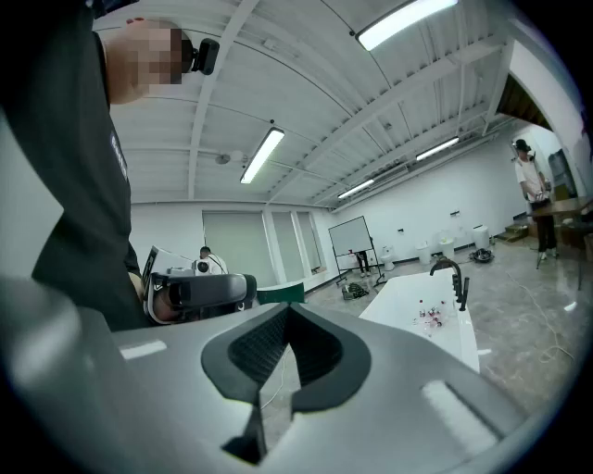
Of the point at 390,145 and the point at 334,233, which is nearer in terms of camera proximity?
the point at 390,145

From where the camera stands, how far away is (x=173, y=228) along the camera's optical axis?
99.97 inches

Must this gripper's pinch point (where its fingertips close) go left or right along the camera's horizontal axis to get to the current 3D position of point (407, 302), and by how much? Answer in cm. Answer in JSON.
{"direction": "right", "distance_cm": 134.3}

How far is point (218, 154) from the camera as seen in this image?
1.875m

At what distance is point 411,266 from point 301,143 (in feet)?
14.394

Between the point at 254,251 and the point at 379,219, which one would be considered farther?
the point at 379,219

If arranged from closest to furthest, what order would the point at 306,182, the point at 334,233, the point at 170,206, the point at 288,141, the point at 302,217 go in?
the point at 288,141 → the point at 170,206 → the point at 306,182 → the point at 334,233 → the point at 302,217

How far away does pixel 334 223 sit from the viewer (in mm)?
5835

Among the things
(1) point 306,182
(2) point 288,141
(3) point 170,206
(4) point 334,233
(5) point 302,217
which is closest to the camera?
(2) point 288,141

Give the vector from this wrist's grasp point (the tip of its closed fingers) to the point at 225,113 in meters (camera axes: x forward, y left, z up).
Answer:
(1.213, 0.835, 1.550)

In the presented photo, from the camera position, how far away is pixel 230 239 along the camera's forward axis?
3.311 metres

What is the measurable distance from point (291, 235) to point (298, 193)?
1347 mm

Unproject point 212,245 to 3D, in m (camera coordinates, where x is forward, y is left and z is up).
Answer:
(3.015, 1.891, -0.276)

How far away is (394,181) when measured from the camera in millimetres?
3789

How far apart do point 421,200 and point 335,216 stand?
10.727 ft

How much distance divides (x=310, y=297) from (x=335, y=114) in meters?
4.048

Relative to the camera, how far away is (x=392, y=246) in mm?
4248

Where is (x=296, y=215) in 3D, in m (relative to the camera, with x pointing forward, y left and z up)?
(4.770, -0.111, 0.644)

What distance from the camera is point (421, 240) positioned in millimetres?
3595

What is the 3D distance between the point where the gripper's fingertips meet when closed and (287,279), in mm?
4064

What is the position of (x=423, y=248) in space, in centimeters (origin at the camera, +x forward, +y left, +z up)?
(299.6, -352.6, -39.6)

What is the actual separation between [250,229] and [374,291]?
3430mm

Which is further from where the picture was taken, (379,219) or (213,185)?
(379,219)

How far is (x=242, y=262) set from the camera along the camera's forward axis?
3349mm

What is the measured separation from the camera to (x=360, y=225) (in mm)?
3687

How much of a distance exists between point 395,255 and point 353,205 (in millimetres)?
2480

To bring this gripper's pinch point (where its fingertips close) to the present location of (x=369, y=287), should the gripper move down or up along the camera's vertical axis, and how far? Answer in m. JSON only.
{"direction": "down", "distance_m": 1.253}
